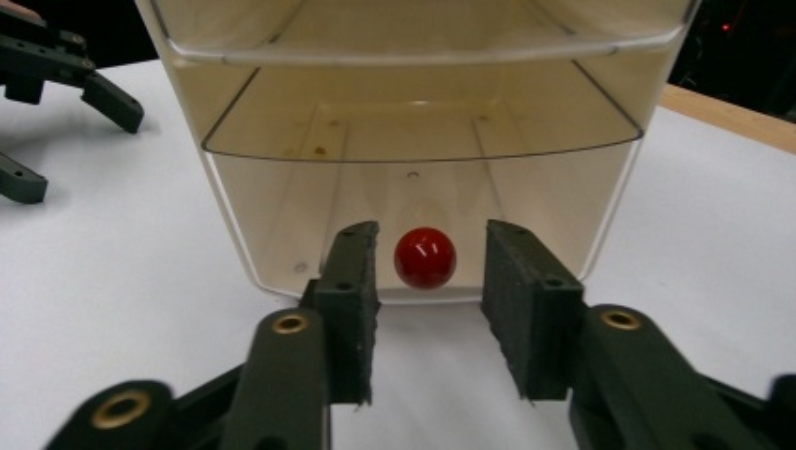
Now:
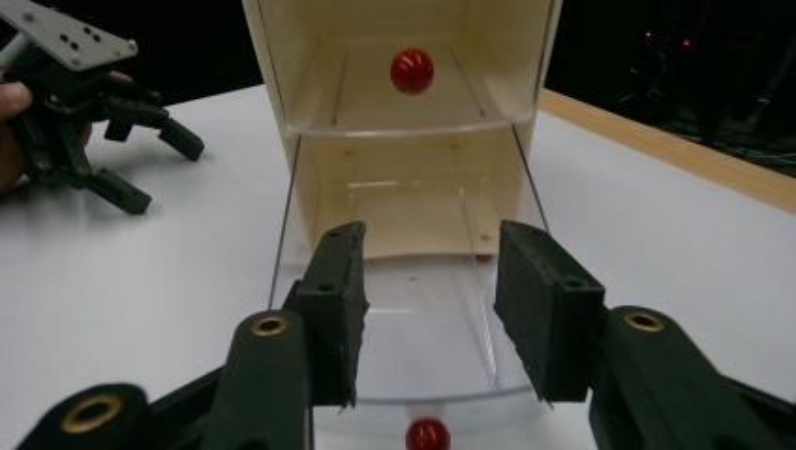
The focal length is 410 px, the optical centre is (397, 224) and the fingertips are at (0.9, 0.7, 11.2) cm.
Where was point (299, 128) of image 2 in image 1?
[205, 50]
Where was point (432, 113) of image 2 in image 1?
[458, 31]
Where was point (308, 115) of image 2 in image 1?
[231, 30]
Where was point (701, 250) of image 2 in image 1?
out of view
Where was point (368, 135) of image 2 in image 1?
[338, 64]
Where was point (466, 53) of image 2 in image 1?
out of view
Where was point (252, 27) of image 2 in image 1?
out of view
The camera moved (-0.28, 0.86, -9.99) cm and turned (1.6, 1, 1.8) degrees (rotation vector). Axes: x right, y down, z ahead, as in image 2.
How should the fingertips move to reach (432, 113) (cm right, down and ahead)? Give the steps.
Same point in image 1: (458, 31)
Lens distortion: small
Without the rotation = (458, 31) rotated by (-1.6, -1, -1.8) degrees = (444, 44)
Disparity in y = 44 - 113 = -69 px
Pixels from centre = 44 - 224 = -180 px
Depth = (focal length * move down - pixels from centre * move ahead) / disparity = (410 * 0.86 - (-180) * (-9.99)) / (-69) = (352.6 - 1798.2) / (-69) = -1445.6 / (-69) = 21.0 cm
Right of the camera = (x - centre x) * depth / focal length = (432 - 397) * 21.0 / 410 = 1.8 cm
Down from the camera = (y - centre y) * depth / focal length = (113 - 224) * 21.0 / 410 = -5.7 cm
Offset = (right, down, depth) - fingertips = (1.8, -5.7, 21.0) - (0.9, 0.7, 11.2) = (0.9, -6.4, 9.8) cm
Is that point where the fingertips would close? no
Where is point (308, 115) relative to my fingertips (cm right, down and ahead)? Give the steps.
Same point in image 1: (231, 30)
Lens distortion: small
Without the rotation = (231, 30) rotated by (-1.6, -1, -1.8) degrees = (219, 48)
Disparity in x = 219 - 308 = -89 px
Pixels from centre = 219 - 397 = -178 px
Depth = (focal length * move right - pixels from centre * move ahead) / disparity = (410 * (-0.28) - (-178) * (-9.99)) / (-89) = (-114.8 - 1778.22) / (-89) = -1893.02 / (-89) = 21.3 cm
Right of the camera = (x - centre x) * depth / focal length = (308 - 397) * 21.3 / 410 = -4.6 cm
Down from the camera = (y - centre y) * depth / focal length = (115 - 224) * 21.3 / 410 = -5.7 cm
Offset = (right, down, depth) - fingertips = (-4.6, -5.7, 21.3) - (0.9, 0.7, 11.2) = (-5.5, -6.4, 10.1) cm
Is that point where the fingertips would close? no
